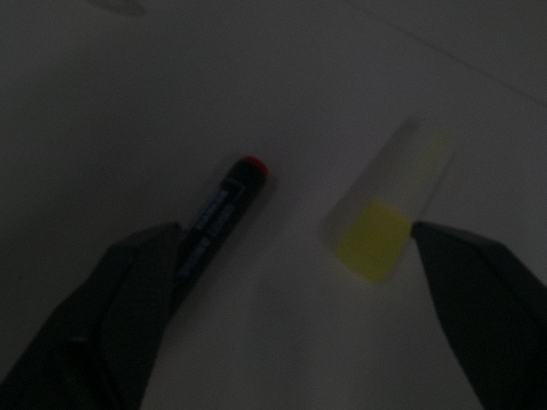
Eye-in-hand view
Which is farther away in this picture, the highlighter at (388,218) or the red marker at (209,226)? The highlighter
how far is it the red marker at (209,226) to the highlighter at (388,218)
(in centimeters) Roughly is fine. 10 centimeters
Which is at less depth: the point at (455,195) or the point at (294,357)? The point at (294,357)
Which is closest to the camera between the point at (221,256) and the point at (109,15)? The point at (221,256)
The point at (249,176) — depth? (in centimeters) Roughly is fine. 16 centimeters
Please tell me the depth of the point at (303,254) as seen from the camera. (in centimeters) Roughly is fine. 17 centimeters
